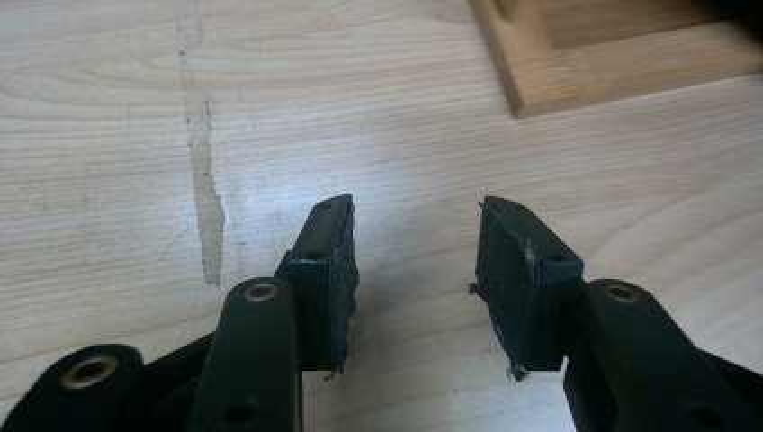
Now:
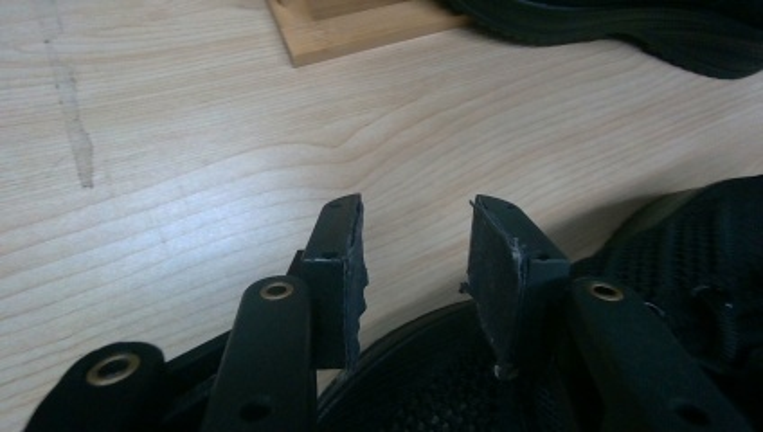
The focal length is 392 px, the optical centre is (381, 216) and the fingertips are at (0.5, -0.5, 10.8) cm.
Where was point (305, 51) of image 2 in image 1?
[542, 98]
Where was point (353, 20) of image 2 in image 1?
[616, 52]
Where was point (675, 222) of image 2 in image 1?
out of view
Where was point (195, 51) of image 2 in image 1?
[372, 80]
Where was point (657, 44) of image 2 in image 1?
out of view
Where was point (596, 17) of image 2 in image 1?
out of view
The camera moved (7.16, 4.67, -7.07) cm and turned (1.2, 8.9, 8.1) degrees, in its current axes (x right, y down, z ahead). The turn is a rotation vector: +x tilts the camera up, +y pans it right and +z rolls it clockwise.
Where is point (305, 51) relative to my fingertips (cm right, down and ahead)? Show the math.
Match in image 1: (542, 98)
Lens distortion: small
Without the rotation = (542, 98) rotated by (-1.2, -8.9, -8.1) degrees = (458, 96)
Parallax in x = 458 − 305 = 153 px
Pixels from centre = 458 − 381 = 77 px
Depth = (focal length × move right − pixels from centre × move ahead) ÷ parallax = (392 × 7.16 − 77 × (-7.07)) ÷ 153 = (2806.72 − (-544.39)) ÷ 153 = 3351.11 ÷ 153 = 21.9 cm
Right of the camera = (x − centre x) × depth ÷ focal length = (305 − 381) × 21.9 ÷ 392 = -4.2 cm
Down from the camera = (y − centre y) × depth ÷ focal length = (51 − 216) × 21.9 ÷ 392 = -9.2 cm
From the fingertips = (right, down, depth) − fingertips = (-4.2, -9.2, 21.9) − (0.5, -0.5, 10.8) = (-4.7, -8.7, 11.1) cm
Is that point where the fingertips would close? no
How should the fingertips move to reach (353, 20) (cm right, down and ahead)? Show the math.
Match in image 1: (616, 52)
Lens distortion: small
Without the rotation = (616, 52) rotated by (-1.2, -8.9, -8.1) degrees = (516, 48)
Parallax in x = 516 − 353 = 163 px
Pixels from centre = 516 − 381 = 135 px
Depth = (focal length × move right − pixels from centre × move ahead) ÷ parallax = (392 × 7.16 − 135 × (-7.07)) ÷ 163 = (2806.72 − (-954.45)) ÷ 163 = 3761.17 ÷ 163 = 23.1 cm
Right of the camera = (x − centre x) × depth ÷ focal length = (353 − 381) × 23.1 ÷ 392 = -1.7 cm
Down from the camera = (y − centre y) × depth ÷ focal length = (20 − 216) × 23.1 ÷ 392 = -11.6 cm
From the fingertips = (right, down, depth) − fingertips = (-1.7, -11.6, 23.1) − (0.5, -0.5, 10.8) = (-2.2, -11.1, 12.3) cm
Is that point where the fingertips would close? no
